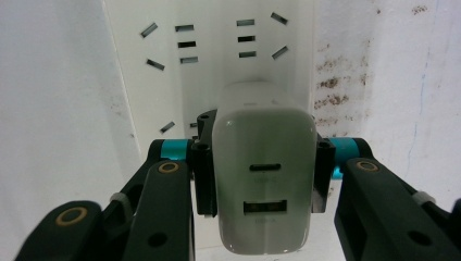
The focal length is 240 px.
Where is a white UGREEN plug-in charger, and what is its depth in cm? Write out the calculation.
Position in the image: (264, 133)
Endpoints: (214, 168), (313, 168)
Span in pixels = 313 - 214 = 99 px
True span ≈ 3.0 cm
Depth = focal length * true span / span in pixels = 240 * 3.0 / 99 = 7.3 cm
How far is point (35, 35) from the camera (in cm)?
11.7
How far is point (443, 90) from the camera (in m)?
0.15
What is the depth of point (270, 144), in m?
0.07
